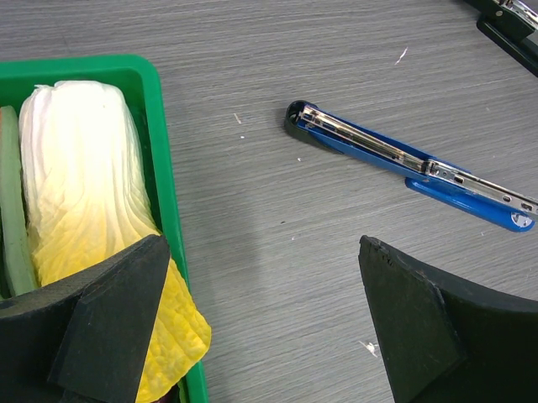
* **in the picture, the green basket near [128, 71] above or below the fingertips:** above
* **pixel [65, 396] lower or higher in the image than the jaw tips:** lower
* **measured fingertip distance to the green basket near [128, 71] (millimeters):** 161
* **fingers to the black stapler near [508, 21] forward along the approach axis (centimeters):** 28
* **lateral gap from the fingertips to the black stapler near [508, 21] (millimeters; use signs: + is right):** +255
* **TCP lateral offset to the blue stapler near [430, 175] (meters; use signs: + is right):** +0.15
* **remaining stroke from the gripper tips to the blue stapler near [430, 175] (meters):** 0.13
